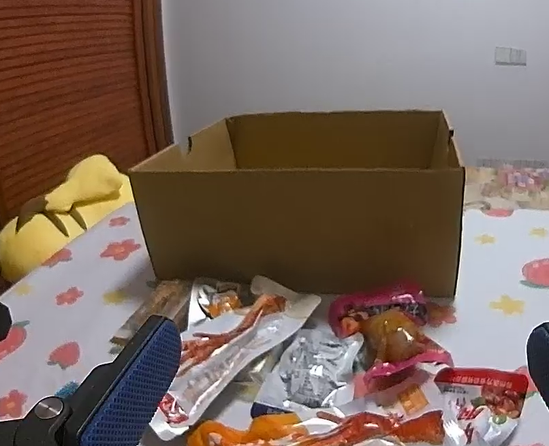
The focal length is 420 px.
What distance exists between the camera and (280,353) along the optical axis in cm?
31.7

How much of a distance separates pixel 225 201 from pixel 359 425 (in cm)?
21.9

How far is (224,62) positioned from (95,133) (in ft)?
4.248

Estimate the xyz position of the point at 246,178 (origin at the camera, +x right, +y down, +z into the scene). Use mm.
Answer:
(-23, -37, 350)

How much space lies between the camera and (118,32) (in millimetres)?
1226

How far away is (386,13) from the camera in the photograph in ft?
6.248

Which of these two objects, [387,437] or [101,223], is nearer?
[387,437]

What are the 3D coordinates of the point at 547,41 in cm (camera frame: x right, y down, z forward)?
(137.5, -94.2, 167.1)

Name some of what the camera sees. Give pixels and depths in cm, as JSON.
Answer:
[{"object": "chicken-foot pouch", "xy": [223, 348], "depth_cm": 29.9}, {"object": "orange pouch", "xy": [297, 443], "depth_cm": 22.1}, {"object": "pink drumstick pack", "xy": [386, 327], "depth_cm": 28.1}, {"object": "yellow plush cushion", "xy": [59, 211], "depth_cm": 78.8}, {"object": "silver pack", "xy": [315, 361], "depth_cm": 28.4}, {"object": "open cardboard box", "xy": [304, 218], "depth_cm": 35.2}]

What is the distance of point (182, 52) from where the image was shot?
2.341 meters

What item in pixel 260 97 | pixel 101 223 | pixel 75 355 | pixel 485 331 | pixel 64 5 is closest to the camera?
pixel 485 331

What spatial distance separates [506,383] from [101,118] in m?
1.280

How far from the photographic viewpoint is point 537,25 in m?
1.660

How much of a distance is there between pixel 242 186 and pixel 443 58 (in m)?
1.960

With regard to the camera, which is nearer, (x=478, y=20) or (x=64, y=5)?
(x=64, y=5)

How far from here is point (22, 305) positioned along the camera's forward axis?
41.9 cm

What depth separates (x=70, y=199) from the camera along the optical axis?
2.686 ft

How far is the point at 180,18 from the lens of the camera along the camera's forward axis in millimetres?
2256
